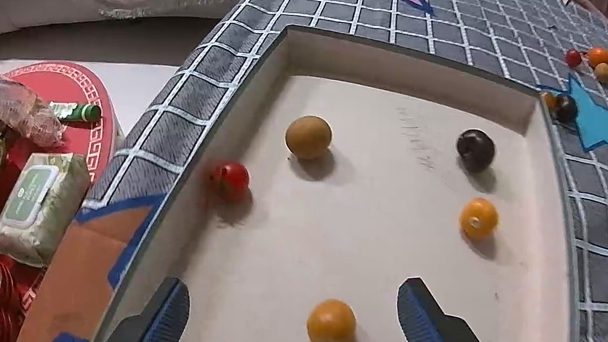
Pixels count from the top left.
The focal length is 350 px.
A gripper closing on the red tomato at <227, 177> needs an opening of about 0.8 inches.
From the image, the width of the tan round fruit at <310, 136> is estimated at 1.0 inches.
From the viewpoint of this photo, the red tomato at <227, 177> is 7.2 inches away.
